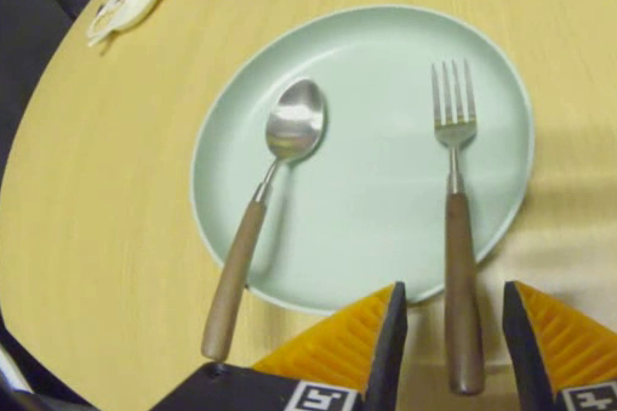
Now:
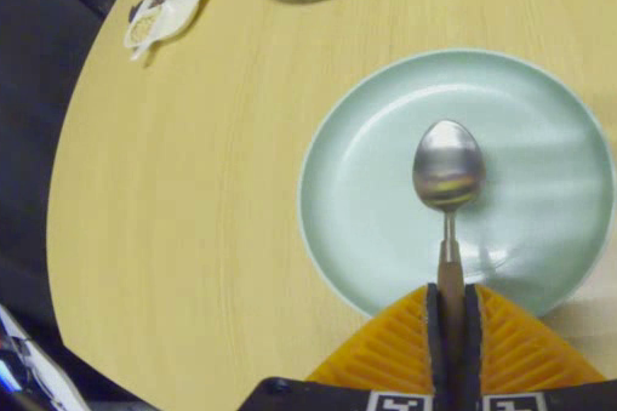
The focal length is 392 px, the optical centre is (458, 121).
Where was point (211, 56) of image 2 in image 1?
[158, 41]
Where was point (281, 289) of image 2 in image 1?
[177, 261]
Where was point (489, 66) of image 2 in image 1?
[403, 23]
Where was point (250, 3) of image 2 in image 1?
out of view
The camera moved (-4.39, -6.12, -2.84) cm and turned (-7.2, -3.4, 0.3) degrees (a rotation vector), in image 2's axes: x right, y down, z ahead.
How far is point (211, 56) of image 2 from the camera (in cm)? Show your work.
Match in image 1: (158, 41)
Lens distortion: too large to triangulate
Depth ≈ 36.7 cm
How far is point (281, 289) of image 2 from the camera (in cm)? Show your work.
Match in image 1: (177, 261)
Lens distortion: too large to triangulate
Depth ≈ 24.7 cm
